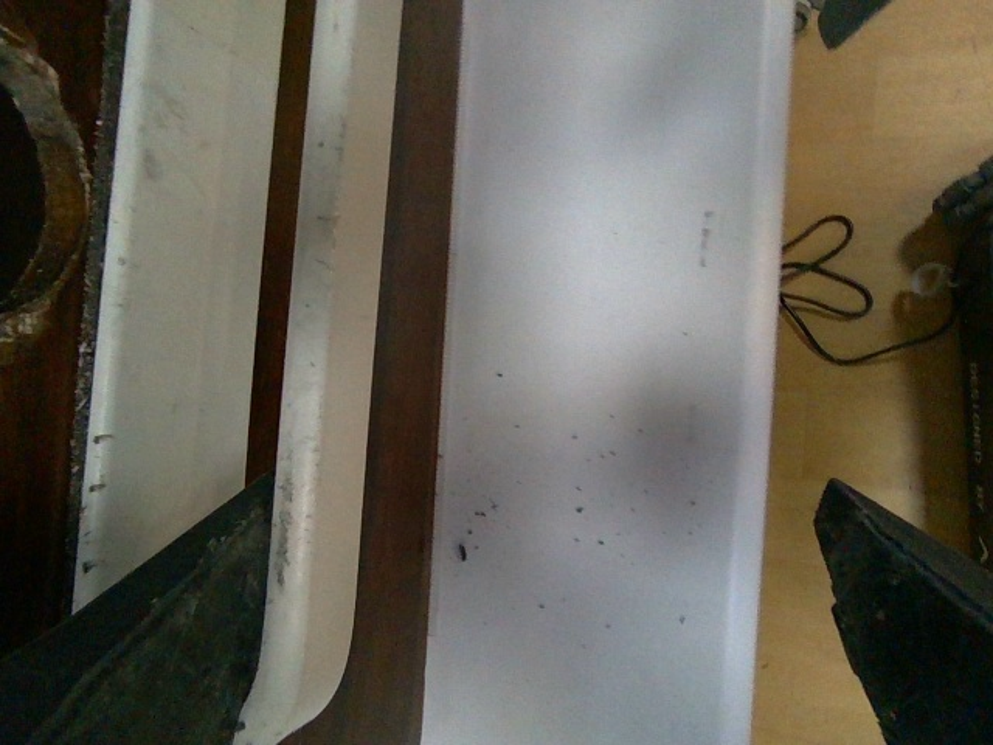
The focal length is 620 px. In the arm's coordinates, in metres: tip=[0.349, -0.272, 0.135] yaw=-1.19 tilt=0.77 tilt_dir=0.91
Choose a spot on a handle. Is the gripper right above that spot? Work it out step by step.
Handle: at (325, 390)
Going straight down, the gripper lands at: (681, 478)
Gap right in the picture ~ -0.025 m
Gap up in the picture ~ 0.014 m
Picture right, in the arm's axes = (cos(yaw), sin(yaw)) = (cos(-1.19), sin(-1.19)) = (0.372, -0.928)
Picture up, in the arm's axes = (-sin(yaw), cos(yaw)) = (0.928, 0.372)
Move = gap right * picture right + gap up * picture up = -0.025 * (0.372, -0.928) + 0.014 * (0.928, 0.372) = (0.004, 0.028) m
Target = tip + move = (0.349, -0.272) + (0.004, 0.028) = (0.353, -0.244) m
Distance to move = sqrt(0.004**2 + 0.028**2) = 0.028 m
Lined up (within 0.02 m)? 0.028 >= 0.02, so no
